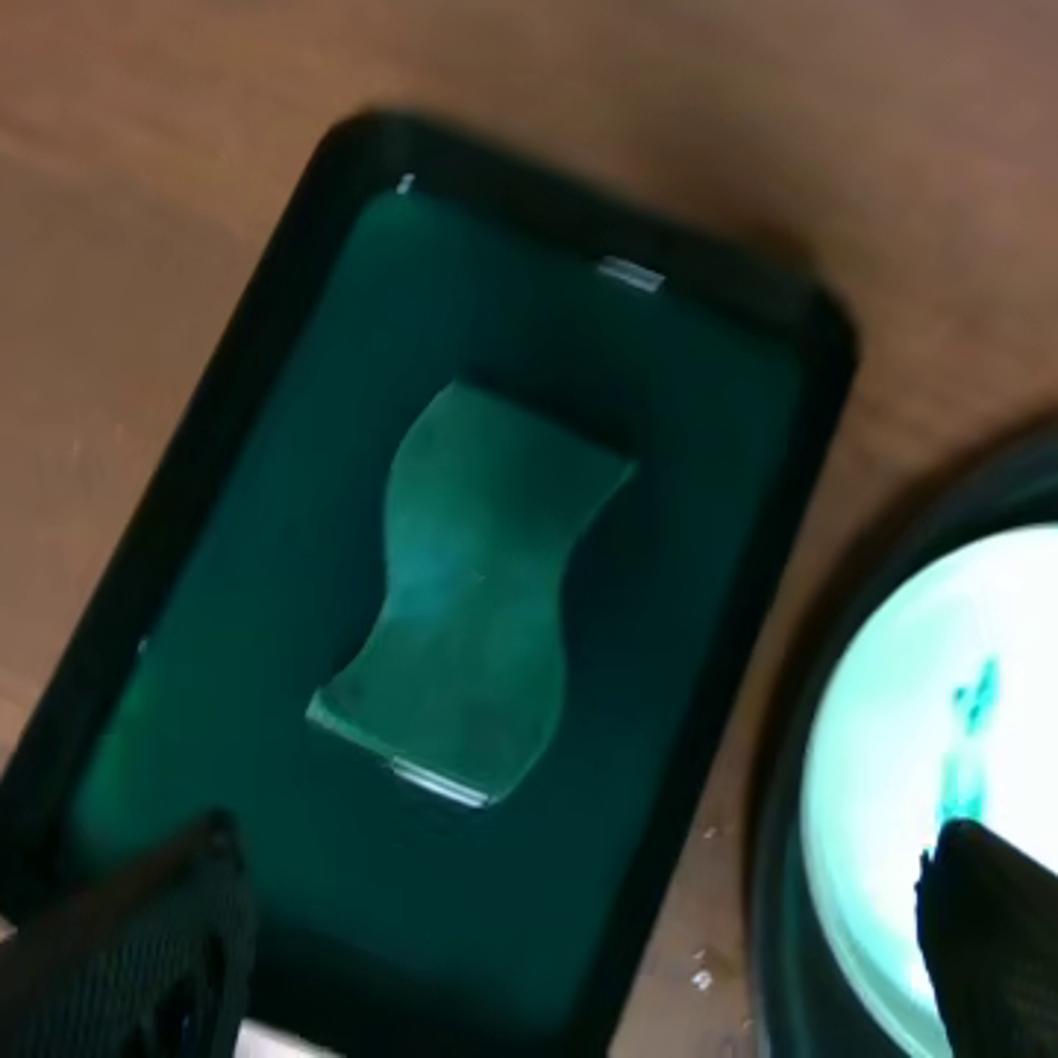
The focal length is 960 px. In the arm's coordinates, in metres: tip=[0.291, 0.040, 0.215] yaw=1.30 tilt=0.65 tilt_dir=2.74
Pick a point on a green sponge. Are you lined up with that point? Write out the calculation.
Green sponge: pixel (474, 589)
Going straight down, the gripper lands at: (521, 762)
Gap right in the picture ~ -0.016 m
Gap up in the picture ~ 0.054 m
Picture right, in the arm's axes = (cos(yaw), sin(yaw)) = (cos(1.30), sin(1.30)) = (0.267, 0.964)
Picture up, in the arm's axes = (-sin(yaw), cos(yaw)) = (-0.964, 0.267)
Move = gap right * picture right + gap up * picture up = -0.016 * (0.267, 0.964) + 0.054 * (-0.964, 0.267) = (-0.056, -0.001) m
Goal = tip + move = (0.291, 0.040) + (-0.056, -0.001) = (0.235, 0.039) m
Distance to move = sqrt((-0.056)**2 + (-0.001)**2) = 0.056 m
Lined up (within 0.02 m)? 0.056 >= 0.02, so no
